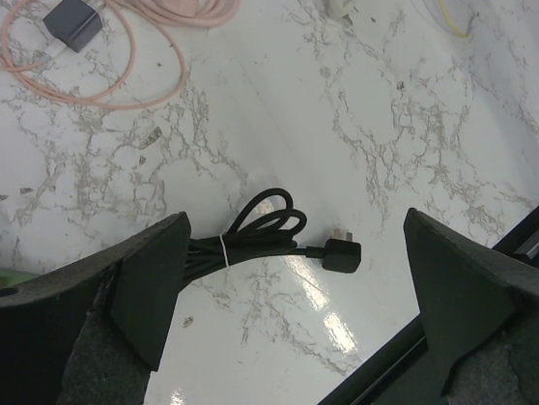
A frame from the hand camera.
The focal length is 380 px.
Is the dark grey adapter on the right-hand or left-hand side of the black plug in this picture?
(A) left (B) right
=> (A) left
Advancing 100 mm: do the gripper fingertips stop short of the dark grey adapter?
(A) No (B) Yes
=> (B) Yes
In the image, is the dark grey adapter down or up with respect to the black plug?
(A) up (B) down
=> (A) up
